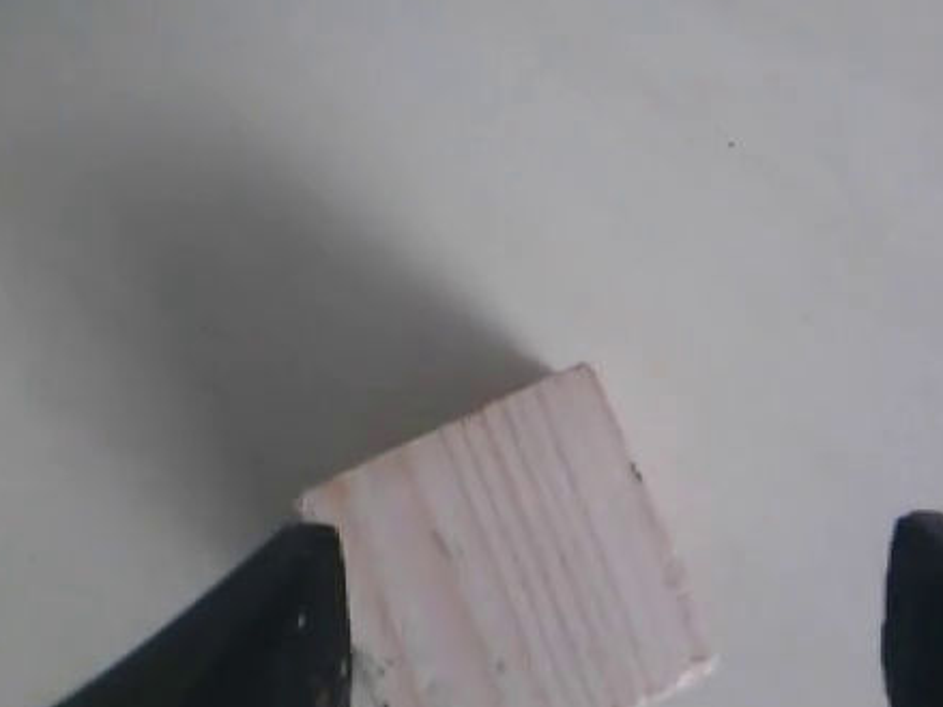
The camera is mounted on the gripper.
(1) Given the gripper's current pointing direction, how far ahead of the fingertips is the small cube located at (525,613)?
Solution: Roughly 3.0 cm.
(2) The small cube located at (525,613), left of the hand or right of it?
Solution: Left.
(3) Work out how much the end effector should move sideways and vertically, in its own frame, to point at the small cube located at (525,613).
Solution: Left by 1.3 cm, down by 2.4 cm.
